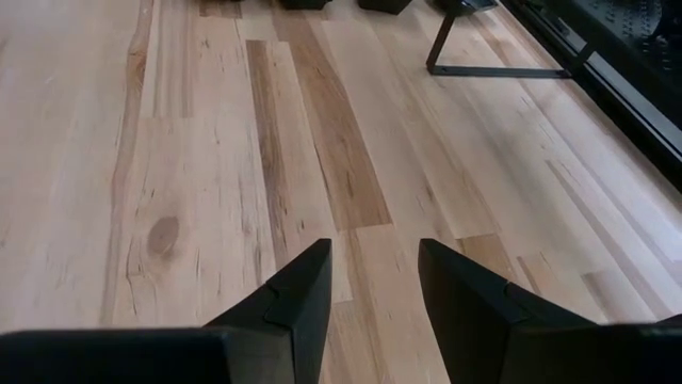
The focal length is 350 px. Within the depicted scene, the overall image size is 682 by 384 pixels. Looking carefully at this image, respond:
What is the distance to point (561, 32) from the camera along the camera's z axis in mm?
479

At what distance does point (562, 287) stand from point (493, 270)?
0.178ft

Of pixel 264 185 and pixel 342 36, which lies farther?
pixel 342 36

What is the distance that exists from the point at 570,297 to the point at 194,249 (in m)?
0.263

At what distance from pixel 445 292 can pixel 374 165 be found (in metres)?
0.210

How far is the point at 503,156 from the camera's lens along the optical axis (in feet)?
1.083

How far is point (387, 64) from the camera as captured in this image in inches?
15.00

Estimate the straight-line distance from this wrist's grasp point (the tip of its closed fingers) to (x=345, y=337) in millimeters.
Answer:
115

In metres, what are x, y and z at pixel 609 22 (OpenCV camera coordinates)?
(0.156, -0.105, 0.209)

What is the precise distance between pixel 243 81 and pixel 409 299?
236 mm

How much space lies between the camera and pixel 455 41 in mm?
444

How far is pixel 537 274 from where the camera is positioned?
0.847ft

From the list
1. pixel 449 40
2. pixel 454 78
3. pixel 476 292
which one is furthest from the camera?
pixel 449 40

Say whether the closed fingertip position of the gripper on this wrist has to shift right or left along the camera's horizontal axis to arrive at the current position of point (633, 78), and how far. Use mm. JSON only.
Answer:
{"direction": "right", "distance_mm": 144}

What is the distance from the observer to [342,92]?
1.103ft

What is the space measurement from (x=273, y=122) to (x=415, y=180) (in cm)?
12.8

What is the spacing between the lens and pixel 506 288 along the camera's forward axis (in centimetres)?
7.3

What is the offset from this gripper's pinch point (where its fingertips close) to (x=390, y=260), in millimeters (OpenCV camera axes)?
(17, 25, 131)

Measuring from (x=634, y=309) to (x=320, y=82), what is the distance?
320 millimetres

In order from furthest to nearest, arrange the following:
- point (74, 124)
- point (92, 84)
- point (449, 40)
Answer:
point (449, 40) → point (92, 84) → point (74, 124)

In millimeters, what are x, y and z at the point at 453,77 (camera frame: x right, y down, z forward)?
(116, -135, 394)

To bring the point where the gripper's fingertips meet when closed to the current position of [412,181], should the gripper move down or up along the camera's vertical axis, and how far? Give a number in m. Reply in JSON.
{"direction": "up", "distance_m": 0.031}

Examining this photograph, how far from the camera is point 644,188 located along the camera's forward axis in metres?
0.346

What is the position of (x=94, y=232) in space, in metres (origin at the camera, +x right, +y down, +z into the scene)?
(-0.155, 0.021, 0.209)

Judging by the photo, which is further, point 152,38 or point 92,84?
point 152,38

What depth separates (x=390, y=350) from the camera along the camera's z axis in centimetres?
20.5

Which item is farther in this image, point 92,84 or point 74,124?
point 92,84
